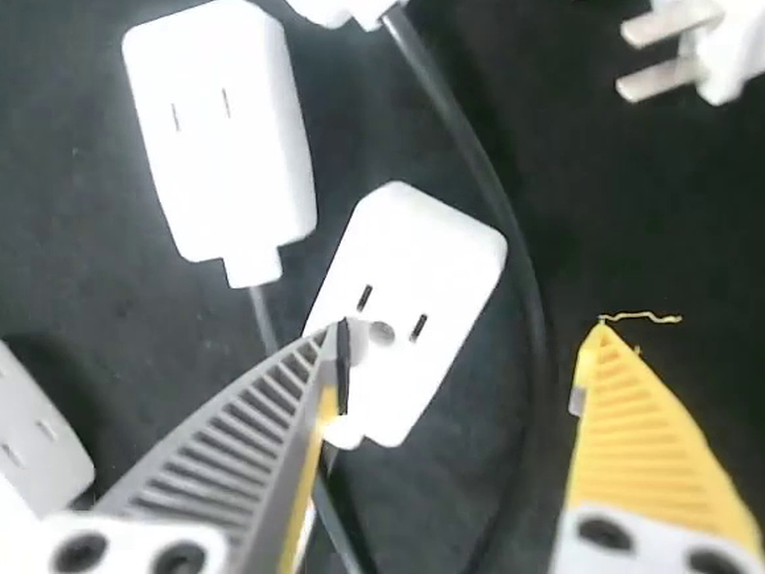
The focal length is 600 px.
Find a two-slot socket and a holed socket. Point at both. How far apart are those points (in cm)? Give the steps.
Two-slot socket: pixel (219, 123), depth: about 13.1 cm
Holed socket: pixel (411, 298), depth: about 12.8 cm
Offset across the image: about 5.7 cm
Depth offset = 13.1 - 12.8 = 0.3 cm
Total distance = sqrt(offset across the image^2 + depth offset^2) = sqrt(5.7^2 + 0.3^2) = 5.7 cm
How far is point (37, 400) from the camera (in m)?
0.179
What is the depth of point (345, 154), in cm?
15.3
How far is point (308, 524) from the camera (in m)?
0.167
